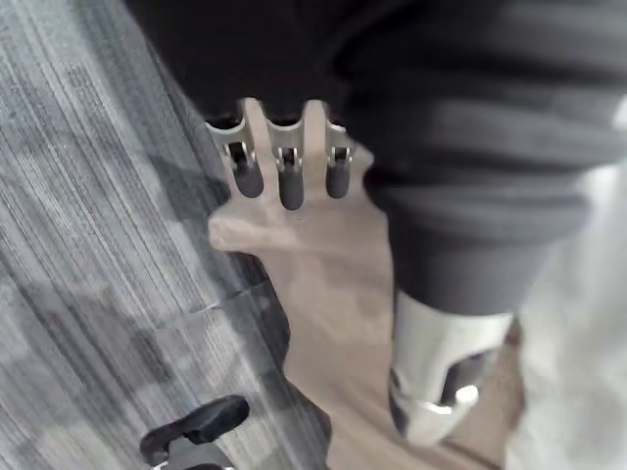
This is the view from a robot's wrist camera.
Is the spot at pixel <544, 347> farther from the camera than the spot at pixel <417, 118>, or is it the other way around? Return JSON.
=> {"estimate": "spot at pixel <544, 347>"}
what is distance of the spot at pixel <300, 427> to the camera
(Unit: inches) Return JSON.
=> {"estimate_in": 25.6}
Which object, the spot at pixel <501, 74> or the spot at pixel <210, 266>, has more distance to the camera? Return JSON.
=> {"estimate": "spot at pixel <210, 266>"}
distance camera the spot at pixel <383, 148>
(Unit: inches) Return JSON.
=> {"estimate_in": 2.3}
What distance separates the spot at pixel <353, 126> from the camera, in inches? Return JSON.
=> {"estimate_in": 2.5}
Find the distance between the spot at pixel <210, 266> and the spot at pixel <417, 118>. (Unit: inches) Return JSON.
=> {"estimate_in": 23.3}
